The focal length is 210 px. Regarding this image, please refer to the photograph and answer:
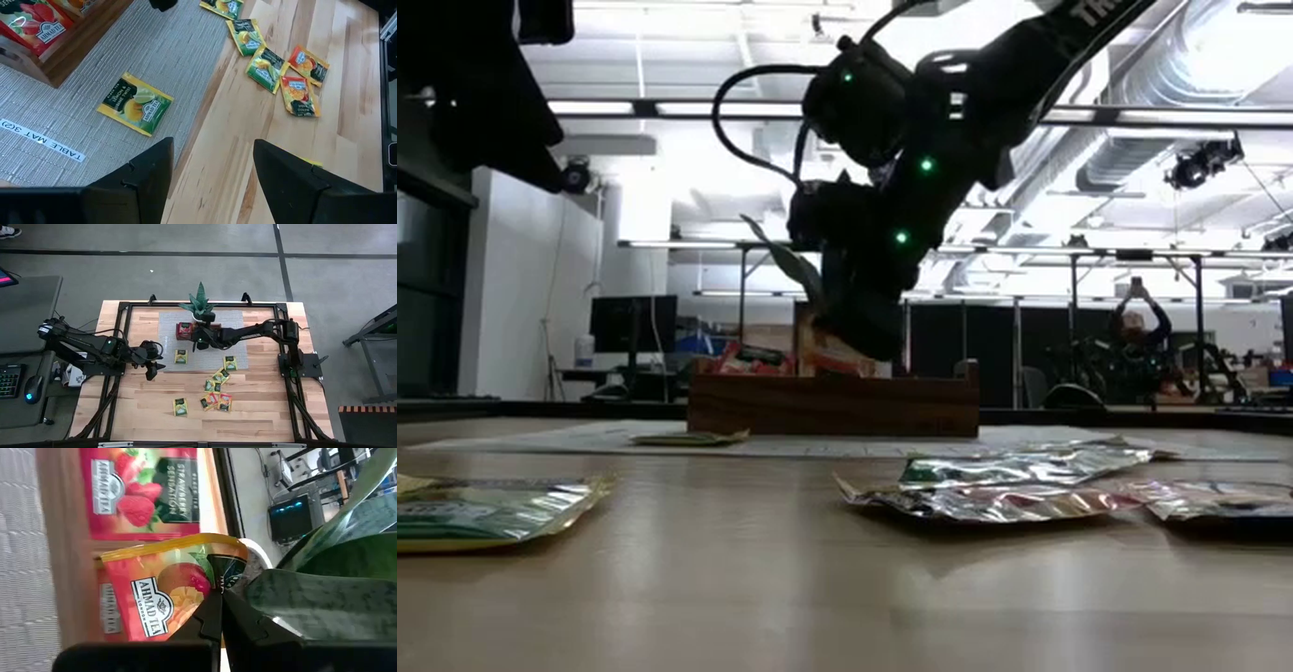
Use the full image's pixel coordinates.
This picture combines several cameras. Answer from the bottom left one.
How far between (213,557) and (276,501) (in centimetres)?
298.1

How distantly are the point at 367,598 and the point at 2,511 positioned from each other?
199 millimetres

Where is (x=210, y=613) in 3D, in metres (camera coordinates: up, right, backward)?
(-0.019, 0.004, -0.075)

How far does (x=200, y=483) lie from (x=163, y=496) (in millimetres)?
157

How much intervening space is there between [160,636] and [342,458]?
10.397ft

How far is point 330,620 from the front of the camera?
0.11 m

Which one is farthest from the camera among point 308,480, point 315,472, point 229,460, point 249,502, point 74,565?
point 315,472

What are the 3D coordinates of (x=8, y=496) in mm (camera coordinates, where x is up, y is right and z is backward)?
(38, -114, -127)

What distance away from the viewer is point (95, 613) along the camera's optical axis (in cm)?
11.2

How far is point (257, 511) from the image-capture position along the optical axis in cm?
247.5

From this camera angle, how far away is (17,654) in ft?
0.38

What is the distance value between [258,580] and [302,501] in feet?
8.36

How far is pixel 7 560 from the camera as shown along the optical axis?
122 millimetres

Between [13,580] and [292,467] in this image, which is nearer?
[13,580]

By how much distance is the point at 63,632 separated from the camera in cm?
13.1

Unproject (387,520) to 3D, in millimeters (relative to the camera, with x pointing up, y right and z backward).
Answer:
(28, 133, -140)

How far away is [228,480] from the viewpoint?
29.7cm

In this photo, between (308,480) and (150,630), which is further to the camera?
(308,480)

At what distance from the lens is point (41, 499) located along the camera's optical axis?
13.8 centimetres

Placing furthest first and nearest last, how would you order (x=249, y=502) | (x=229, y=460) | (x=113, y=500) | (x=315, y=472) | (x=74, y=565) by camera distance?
(x=315, y=472)
(x=249, y=502)
(x=229, y=460)
(x=113, y=500)
(x=74, y=565)

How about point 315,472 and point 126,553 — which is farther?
point 315,472

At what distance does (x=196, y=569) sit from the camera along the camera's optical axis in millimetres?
105
